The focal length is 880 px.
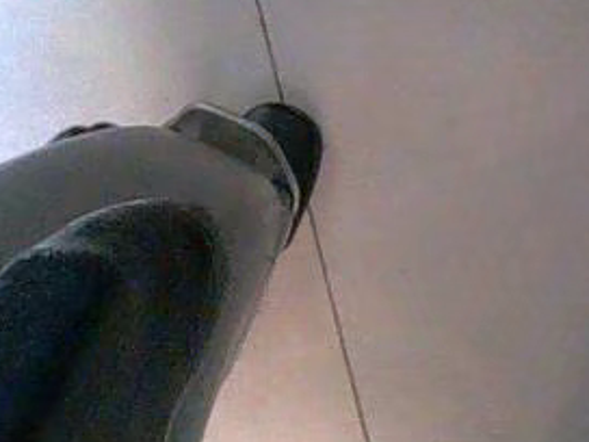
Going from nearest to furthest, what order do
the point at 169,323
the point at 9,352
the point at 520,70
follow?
1. the point at 9,352
2. the point at 169,323
3. the point at 520,70

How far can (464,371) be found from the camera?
67.1 cm

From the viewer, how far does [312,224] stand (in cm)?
66.1

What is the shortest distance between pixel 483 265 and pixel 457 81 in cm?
14.0

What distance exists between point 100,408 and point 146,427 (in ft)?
0.045

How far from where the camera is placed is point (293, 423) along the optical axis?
2.301ft

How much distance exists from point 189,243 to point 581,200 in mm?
577

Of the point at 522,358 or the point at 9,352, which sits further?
the point at 522,358

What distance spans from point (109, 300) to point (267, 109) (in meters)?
0.559

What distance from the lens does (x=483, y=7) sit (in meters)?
0.610

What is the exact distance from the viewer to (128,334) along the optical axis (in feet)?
0.270

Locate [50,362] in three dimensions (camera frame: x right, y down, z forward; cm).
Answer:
(-1.8, 1.1, 7.1)

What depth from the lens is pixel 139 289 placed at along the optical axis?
8.4cm

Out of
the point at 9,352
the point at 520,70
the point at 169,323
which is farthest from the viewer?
the point at 520,70

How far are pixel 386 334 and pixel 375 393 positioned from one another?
0.048m

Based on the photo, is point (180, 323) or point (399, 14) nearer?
point (180, 323)

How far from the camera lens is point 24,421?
67 millimetres

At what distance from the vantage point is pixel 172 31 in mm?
643

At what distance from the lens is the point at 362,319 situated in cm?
67.3

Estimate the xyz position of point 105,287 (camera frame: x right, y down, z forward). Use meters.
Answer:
(-0.016, 0.005, 0.079)

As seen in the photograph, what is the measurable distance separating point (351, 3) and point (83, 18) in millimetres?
190

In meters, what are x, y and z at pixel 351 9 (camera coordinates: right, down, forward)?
(0.041, -0.151, 0.622)

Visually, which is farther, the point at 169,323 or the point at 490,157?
the point at 490,157
